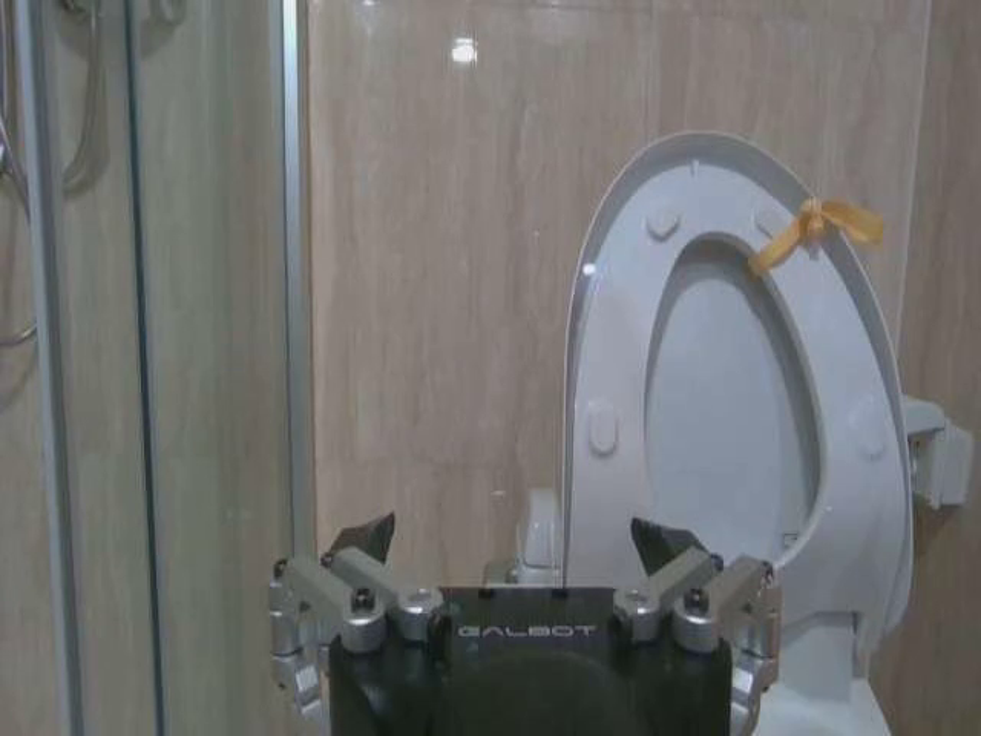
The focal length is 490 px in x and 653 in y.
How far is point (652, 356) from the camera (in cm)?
57.7
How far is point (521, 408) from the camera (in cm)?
86.6
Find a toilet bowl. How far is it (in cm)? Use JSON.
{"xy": [733, 399], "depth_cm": 59.0}
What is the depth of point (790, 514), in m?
0.59
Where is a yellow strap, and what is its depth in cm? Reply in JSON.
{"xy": [863, 226], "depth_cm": 54.0}
